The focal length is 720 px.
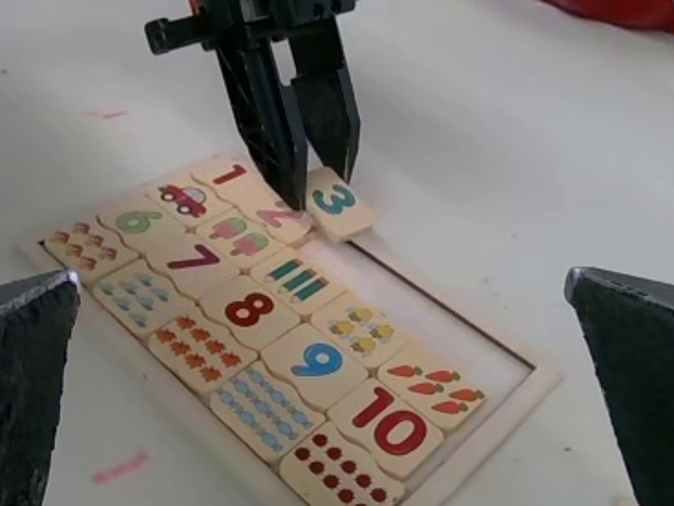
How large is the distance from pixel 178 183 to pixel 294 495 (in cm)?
17.9

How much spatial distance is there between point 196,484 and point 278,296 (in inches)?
3.75

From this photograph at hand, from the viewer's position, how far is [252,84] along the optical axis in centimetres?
28.6

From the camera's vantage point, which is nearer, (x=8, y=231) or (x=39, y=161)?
(x=8, y=231)

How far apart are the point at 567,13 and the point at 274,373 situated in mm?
474

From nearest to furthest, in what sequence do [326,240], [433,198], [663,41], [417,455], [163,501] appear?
[163,501] → [417,455] → [326,240] → [433,198] → [663,41]

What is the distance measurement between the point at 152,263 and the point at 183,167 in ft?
0.253

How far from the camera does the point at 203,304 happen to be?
0.977ft

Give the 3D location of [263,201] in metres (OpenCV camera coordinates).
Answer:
(-0.037, -0.025, 0.359)

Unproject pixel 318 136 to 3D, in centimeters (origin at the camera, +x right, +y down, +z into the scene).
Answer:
(-0.9, -5.3, 33.2)

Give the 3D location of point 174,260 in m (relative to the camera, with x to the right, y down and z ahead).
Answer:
(-0.073, 0.004, 0.315)

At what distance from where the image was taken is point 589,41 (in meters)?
0.581

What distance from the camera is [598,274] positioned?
0.325ft

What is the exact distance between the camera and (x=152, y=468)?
237 mm

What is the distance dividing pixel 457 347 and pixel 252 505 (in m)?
0.113

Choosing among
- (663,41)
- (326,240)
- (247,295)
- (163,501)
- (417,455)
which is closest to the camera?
(163,501)

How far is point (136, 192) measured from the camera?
0.349m

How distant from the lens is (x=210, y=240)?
329mm

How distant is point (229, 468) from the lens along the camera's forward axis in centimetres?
24.2

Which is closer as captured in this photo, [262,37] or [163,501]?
[163,501]

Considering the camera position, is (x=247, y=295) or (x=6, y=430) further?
(x=247, y=295)

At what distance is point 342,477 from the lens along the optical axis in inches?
9.65

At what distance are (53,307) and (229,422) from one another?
0.172 meters
